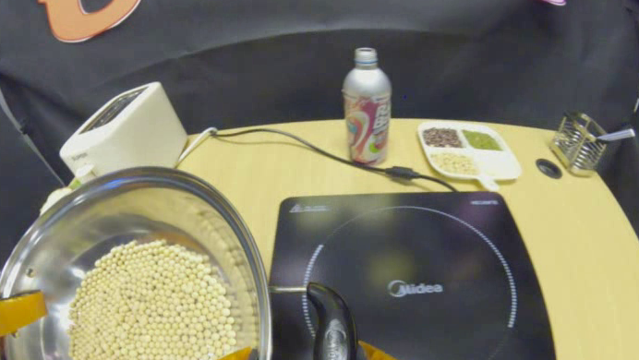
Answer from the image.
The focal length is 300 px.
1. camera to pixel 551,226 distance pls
328 millimeters.
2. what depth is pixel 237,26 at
530 millimeters.
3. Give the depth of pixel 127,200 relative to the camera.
218 millimeters.
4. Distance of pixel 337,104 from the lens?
675 millimeters.
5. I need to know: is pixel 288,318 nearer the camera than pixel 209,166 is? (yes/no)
Yes.
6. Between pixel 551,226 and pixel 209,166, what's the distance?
571 millimeters.
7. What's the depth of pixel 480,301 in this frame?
225 millimeters.
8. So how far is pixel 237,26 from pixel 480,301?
657 millimeters.
